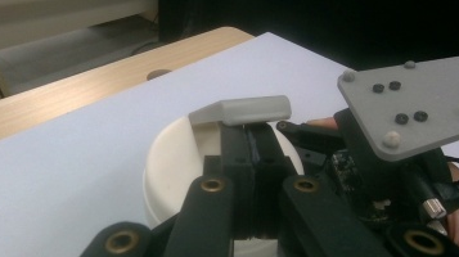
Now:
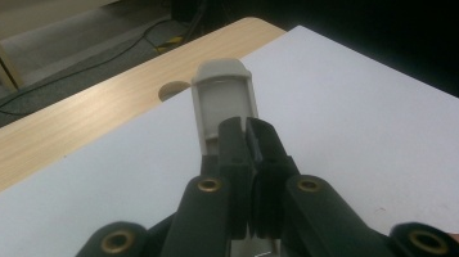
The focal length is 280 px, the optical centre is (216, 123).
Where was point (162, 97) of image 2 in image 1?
[147, 80]
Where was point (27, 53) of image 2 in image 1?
[16, 67]
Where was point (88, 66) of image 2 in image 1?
hidden
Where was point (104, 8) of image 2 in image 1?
[94, 29]
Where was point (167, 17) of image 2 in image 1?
[155, 39]
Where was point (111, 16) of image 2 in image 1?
[100, 36]
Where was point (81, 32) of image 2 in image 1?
[70, 50]
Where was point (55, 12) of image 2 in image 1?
[48, 28]
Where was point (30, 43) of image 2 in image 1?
[19, 58]
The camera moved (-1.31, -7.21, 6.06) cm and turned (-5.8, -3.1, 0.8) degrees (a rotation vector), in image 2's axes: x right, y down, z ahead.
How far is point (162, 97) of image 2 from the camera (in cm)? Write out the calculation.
In image 1: (147, 80)
Lens distortion: small
Without the rotation = (147, 80) rotated by (5.8, 3.1, -0.8) degrees = (161, 52)
Shift in y = 52 - 97 = -45 px
Pixels from centre = 52 - 123 = -71 px
Depth = (focal length · move down - pixels from centre · move ahead) / shift = (280 · (-7.21) - (-71) · 6.06) / (-45) = (-2018.8 - (-430.26)) / (-45) = -1588.54 / (-45) = 35.3 cm
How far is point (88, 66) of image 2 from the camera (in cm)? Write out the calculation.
In image 1: hidden, so can't triangulate
Depth ≈ 147.9 cm
